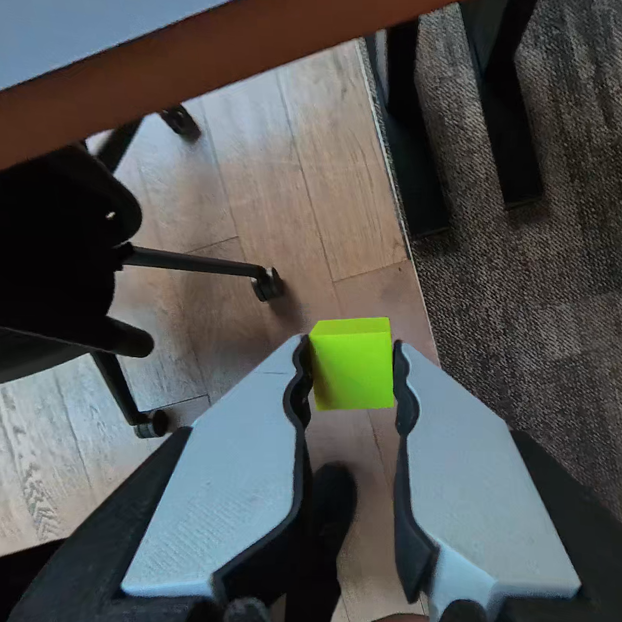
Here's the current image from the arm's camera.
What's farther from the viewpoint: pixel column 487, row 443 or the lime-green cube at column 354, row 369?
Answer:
the lime-green cube at column 354, row 369
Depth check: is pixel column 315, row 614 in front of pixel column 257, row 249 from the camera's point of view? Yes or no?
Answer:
yes
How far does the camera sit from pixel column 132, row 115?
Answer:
around 7.0 in
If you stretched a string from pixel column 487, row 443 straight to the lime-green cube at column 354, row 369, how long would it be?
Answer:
around 2.2 in
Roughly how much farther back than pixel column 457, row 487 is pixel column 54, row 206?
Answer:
around 15.3 in
